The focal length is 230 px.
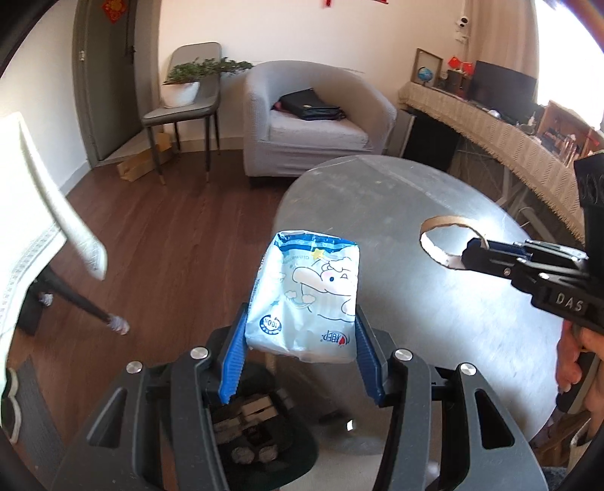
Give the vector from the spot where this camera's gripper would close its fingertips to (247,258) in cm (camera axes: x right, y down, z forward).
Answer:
(-19.8, -0.2, 73.2)

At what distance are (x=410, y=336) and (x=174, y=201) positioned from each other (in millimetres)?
1224

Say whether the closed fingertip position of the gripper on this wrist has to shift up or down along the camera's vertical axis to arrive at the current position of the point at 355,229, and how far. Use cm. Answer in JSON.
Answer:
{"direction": "up", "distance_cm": 5.6}

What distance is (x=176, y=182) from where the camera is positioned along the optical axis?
1.192m

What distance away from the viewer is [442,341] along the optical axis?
15.2cm

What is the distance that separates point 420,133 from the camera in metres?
1.270

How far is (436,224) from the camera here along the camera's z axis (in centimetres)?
14.5

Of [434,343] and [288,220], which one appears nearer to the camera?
[434,343]

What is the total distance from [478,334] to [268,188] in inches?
46.09

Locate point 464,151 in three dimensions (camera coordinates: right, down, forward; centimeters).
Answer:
(121.7, -73.1, 129.2)

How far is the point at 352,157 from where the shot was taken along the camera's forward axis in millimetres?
361

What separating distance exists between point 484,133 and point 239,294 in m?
1.282

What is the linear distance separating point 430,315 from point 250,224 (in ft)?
2.962

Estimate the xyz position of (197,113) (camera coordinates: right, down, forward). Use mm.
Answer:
(-510, -680, 925)

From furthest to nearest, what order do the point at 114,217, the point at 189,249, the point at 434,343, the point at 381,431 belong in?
the point at 114,217 > the point at 189,249 > the point at 434,343 > the point at 381,431

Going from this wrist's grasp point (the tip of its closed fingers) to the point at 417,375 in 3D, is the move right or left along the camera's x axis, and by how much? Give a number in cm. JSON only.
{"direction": "right", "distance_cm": 4.0}

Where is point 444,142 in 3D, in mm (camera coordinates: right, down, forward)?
(1028, -771, 1294)

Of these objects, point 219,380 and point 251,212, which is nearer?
point 219,380

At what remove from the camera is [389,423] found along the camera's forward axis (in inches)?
4.28

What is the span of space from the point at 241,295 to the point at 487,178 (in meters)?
1.623

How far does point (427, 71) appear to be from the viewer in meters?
1.081

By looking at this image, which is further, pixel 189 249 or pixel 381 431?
pixel 189 249

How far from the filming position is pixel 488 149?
731 mm

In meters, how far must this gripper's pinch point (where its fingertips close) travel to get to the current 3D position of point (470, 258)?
0.124

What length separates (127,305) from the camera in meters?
0.649

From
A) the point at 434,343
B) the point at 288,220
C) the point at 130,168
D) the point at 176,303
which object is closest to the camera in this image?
the point at 434,343

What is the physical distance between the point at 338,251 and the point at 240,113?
1.572m
